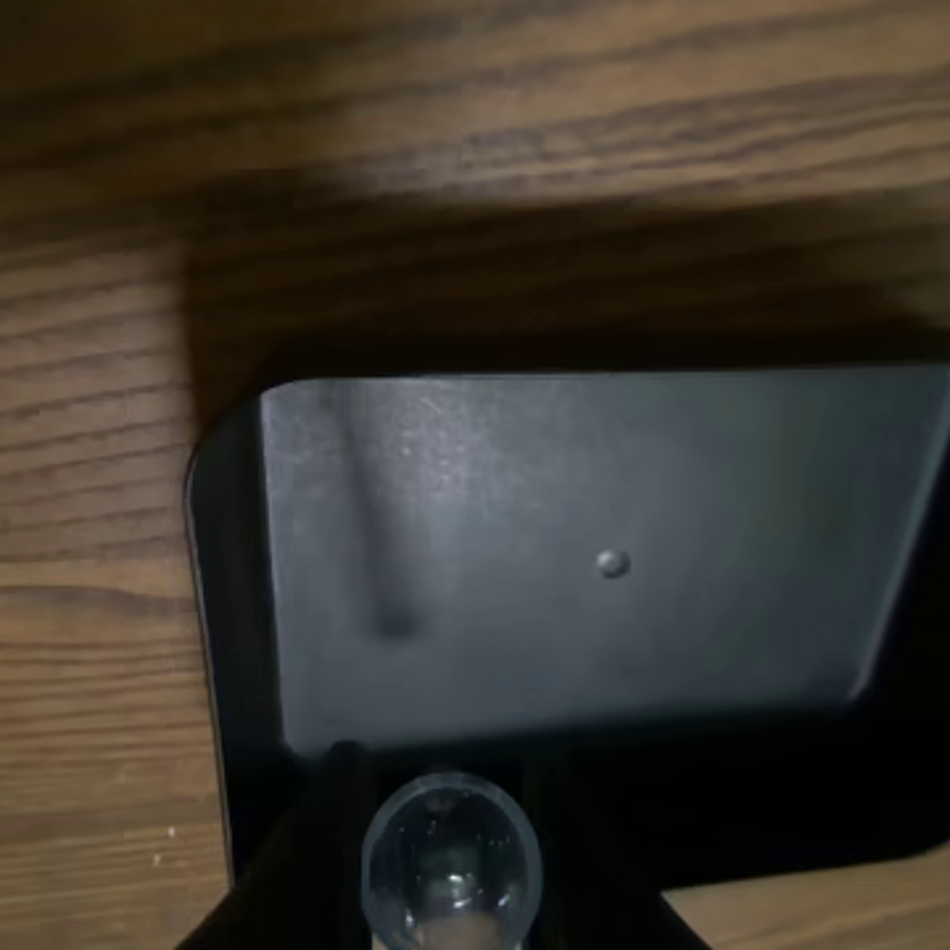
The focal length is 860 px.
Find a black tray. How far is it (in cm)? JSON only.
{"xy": [705, 579], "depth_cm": 21.4}
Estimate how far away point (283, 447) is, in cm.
17.9
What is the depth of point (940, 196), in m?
0.182
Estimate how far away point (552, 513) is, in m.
0.198
